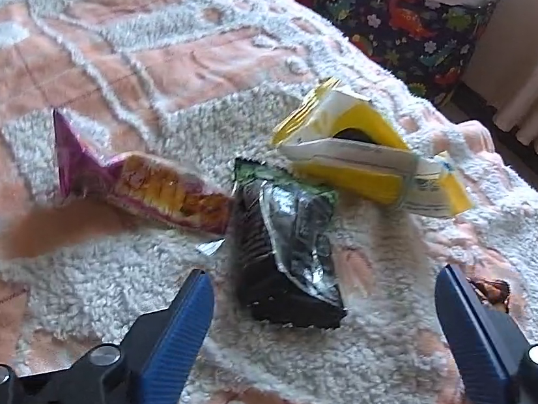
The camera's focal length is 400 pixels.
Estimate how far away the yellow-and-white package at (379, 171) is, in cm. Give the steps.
Physical size ≈ 9.5 cm
Endpoints: (296, 110), (443, 217)
Size in the image = √((443 - 296)² + (217 - 110)²) = 182 px
Distance from the camera = focal length × physical size / size in the image = 400 × 9.5 / 182 = 20.9 cm
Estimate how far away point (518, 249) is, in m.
0.242
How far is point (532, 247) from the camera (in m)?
0.249
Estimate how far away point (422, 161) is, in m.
0.200
